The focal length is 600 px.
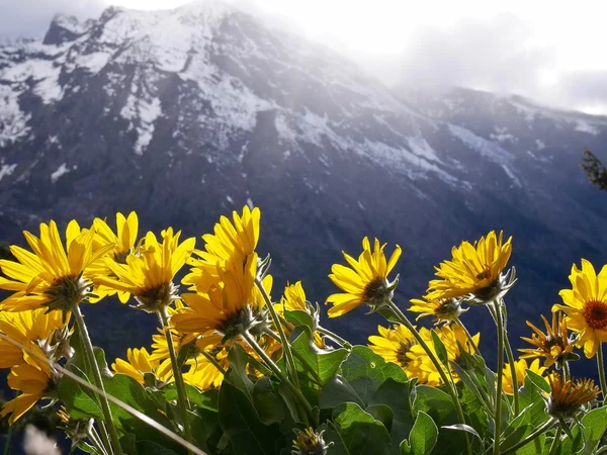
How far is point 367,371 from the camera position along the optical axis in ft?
4.69

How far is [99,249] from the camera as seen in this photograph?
140 cm

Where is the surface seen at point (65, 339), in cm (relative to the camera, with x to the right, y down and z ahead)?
(-56, 26, 141)

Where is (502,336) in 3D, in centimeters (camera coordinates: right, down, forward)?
(45, 25, 137)

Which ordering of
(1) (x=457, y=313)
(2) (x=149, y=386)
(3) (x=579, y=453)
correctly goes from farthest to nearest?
(1) (x=457, y=313) > (2) (x=149, y=386) > (3) (x=579, y=453)

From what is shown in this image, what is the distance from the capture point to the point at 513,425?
4.34ft

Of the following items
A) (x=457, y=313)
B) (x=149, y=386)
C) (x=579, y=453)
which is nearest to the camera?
(x=579, y=453)

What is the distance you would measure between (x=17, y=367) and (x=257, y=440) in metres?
0.55

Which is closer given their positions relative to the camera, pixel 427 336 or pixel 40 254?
pixel 40 254

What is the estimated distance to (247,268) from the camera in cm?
129

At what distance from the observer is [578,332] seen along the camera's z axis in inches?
61.1

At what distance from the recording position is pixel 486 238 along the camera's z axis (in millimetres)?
1529

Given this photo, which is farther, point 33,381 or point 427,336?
point 427,336

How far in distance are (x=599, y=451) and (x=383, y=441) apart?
1.41ft

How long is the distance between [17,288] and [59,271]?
0.10m

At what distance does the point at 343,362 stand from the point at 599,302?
69 cm

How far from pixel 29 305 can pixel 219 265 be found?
0.41 metres

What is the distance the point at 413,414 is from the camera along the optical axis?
1336mm

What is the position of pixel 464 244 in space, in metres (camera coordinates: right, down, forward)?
(0.41, 0.04, 1.53)

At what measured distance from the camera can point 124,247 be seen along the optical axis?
1.69 m

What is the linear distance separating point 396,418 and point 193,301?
1.68 feet

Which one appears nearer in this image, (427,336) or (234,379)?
(234,379)

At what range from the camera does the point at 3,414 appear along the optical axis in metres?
1.33
